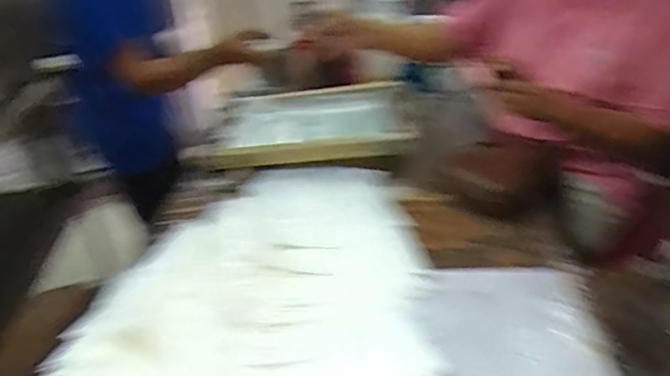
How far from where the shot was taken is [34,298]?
1.78m

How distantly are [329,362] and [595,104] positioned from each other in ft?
2.98

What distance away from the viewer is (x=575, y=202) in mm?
1184

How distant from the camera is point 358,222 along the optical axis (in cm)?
96.2

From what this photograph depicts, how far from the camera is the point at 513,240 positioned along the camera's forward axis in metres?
0.94

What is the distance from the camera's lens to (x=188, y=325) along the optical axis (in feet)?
2.25

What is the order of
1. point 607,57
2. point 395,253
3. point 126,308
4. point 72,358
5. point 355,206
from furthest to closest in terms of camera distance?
point 607,57, point 355,206, point 395,253, point 126,308, point 72,358

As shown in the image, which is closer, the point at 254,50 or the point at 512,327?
the point at 512,327

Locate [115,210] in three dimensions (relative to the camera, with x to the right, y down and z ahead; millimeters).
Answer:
(-921, 94, 2183)

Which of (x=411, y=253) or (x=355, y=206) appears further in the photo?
(x=355, y=206)

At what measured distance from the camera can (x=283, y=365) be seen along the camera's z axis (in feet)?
2.16

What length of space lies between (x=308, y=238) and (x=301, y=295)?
0.473 feet

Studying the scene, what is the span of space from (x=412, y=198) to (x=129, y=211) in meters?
1.61

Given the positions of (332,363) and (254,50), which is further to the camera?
(254,50)

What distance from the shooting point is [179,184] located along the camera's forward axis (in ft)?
3.92

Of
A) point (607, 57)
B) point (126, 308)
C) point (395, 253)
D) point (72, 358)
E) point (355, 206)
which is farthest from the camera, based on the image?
point (607, 57)

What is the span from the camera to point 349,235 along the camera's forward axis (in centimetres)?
92.4

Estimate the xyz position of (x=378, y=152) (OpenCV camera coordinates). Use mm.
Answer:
(102, -85, 1230)

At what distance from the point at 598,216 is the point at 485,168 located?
35.4 centimetres

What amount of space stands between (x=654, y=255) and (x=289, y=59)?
1.28 m

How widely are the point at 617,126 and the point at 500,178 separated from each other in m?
0.40

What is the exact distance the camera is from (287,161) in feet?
3.95

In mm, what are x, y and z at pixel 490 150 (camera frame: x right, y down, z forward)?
(318, -78, 1064)
